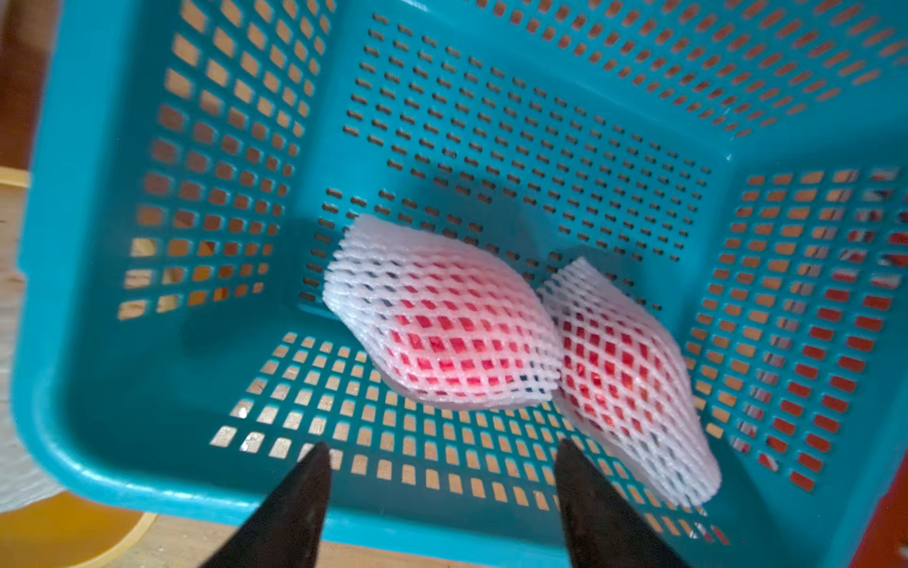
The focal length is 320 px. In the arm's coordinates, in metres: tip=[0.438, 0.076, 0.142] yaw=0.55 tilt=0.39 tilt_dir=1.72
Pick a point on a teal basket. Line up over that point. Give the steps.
Teal basket: at (147, 74)
Where the gripper would land: (429, 385)
Error right in the picture ≈ -0.088 m
Error up in the picture ≈ 0.107 m
Picture right, in the arm's axes = (cos(yaw), sin(yaw)) = (cos(0.55), sin(0.55)) = (0.853, 0.523)
Picture up, in the arm's axes = (-sin(yaw), cos(yaw)) = (-0.523, 0.853)
Move = error right × picture right + error up × picture up = -0.088 × (0.853, 0.523) + 0.107 × (-0.523, 0.853) = (-0.131, 0.045) m
Goal = tip + move = (0.438, 0.076) + (-0.131, 0.045) = (0.307, 0.121) m
Length of the move = √((-0.131)² + 0.045²) = 0.139 m
Lined up before the move (within 0.02 m)? 0.139 ≥ 0.02, so no
